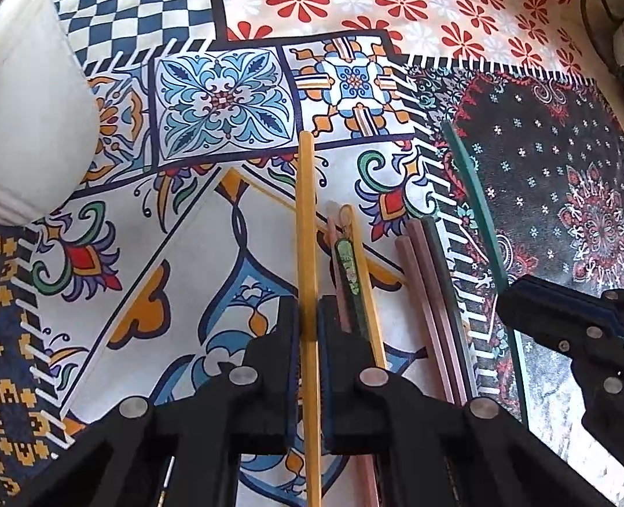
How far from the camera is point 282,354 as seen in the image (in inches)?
3.64

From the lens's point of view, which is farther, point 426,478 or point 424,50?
point 424,50

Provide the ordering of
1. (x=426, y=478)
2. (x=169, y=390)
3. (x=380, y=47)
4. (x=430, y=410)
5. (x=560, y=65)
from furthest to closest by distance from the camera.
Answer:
(x=560, y=65) > (x=380, y=47) > (x=169, y=390) > (x=430, y=410) > (x=426, y=478)

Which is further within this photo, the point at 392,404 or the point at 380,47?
the point at 380,47

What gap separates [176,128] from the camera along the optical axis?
151 mm

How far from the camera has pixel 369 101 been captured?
0.571 feet

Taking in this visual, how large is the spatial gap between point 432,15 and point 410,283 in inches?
7.36

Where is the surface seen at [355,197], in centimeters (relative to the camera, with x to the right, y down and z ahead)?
(2.0, -2.6, 16.2)

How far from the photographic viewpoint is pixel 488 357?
161 mm

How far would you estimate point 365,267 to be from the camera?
15.3cm

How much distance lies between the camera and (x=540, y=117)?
0.669 ft

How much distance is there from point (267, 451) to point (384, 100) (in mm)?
172

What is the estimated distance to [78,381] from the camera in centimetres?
12.1

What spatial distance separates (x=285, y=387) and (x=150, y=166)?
4.49 inches

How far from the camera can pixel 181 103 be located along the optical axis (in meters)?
0.15

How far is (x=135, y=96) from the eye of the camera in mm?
147

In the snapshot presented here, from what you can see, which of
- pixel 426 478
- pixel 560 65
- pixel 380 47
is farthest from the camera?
pixel 560 65

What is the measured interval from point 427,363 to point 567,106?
0.765ft

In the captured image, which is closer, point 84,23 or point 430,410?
point 430,410

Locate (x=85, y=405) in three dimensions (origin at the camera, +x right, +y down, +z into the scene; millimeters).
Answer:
(-96, 68, 120)

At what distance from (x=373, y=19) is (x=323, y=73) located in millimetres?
64

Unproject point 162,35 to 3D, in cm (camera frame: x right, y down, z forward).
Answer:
(-8.2, -11.6, 15.4)

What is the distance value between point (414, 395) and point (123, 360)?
0.11 meters
